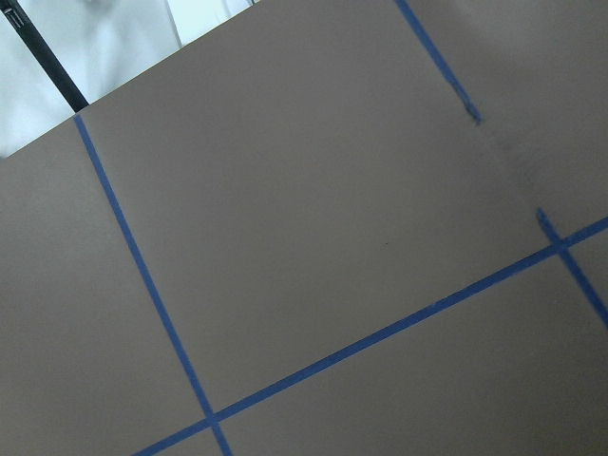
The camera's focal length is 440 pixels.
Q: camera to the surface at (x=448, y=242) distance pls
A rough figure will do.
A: 45 cm
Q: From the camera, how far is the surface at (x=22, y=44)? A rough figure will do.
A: 69 cm
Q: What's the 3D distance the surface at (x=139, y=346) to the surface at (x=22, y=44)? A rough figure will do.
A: 53 cm
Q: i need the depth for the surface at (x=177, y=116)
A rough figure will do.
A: 52 cm
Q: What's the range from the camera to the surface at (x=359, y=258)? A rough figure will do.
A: 46 cm
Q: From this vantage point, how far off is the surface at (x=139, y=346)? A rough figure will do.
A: 50 cm
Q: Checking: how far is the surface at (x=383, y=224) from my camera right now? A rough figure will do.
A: 46 cm
